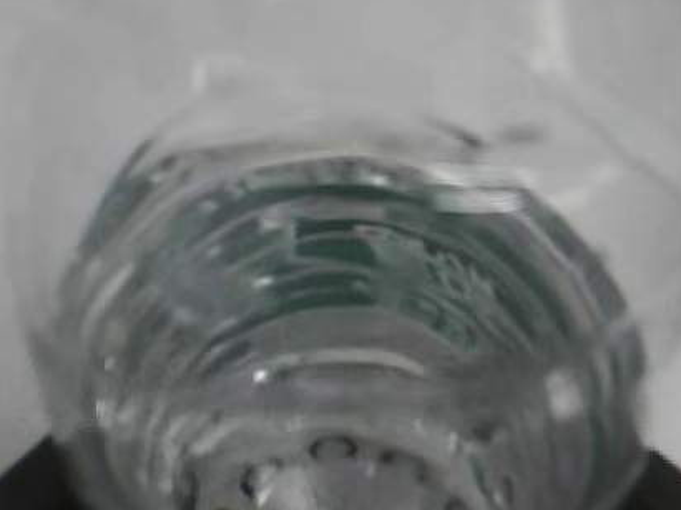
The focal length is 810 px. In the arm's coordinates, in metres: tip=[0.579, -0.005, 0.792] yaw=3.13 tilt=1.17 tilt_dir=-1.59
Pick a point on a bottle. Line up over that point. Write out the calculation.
Bottle: pixel (367, 236)
Going straight down, the gripper lands at: (332, 490)
Error right in the picture ~ 0.010 m
Error up in the picture ~ 0.080 m
Picture right, in the arm's axes = (cos(yaw), sin(yaw)) = (cos(3.13), sin(3.13)) = (-1.000, 0.012)
Picture up, in the arm's axes = (-sin(yaw), cos(yaw)) = (-0.012, -1.000)
Move = error right * picture right + error up * picture up = 0.010 * (-1.000, 0.012) + 0.080 * (-0.012, -1.000) = (-0.011, -0.080) m
Goal = tip + move = (0.579, -0.005) + (-0.011, -0.080) = (0.568, -0.085) m
Length of the move = sqrt((-0.011)**2 + (-0.080)**2) = 0.081 m
Already lined up (within 0.02 m)? 0.081 >= 0.02, so no
